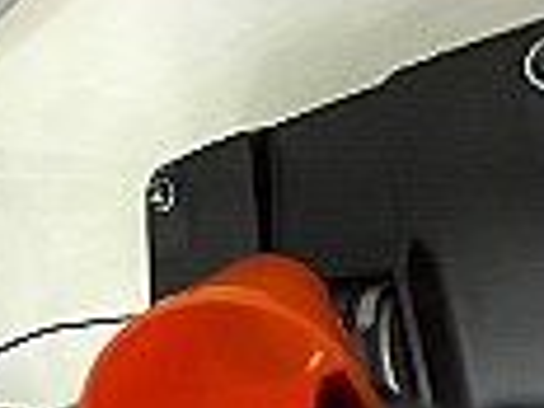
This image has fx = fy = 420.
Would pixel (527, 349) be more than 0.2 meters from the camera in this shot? yes
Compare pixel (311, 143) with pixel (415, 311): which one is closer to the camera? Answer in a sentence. From the camera's viewpoint, the closer of pixel (311, 143) and pixel (415, 311) is pixel (415, 311).
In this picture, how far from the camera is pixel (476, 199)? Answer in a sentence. The estimated depth of pixel (476, 199) from the camera is 0.408 meters.
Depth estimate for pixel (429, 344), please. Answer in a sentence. Pixel (429, 344) sits 0.399 meters from the camera.
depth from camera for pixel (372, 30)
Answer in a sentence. The camera is separated from pixel (372, 30) by 0.782 meters.
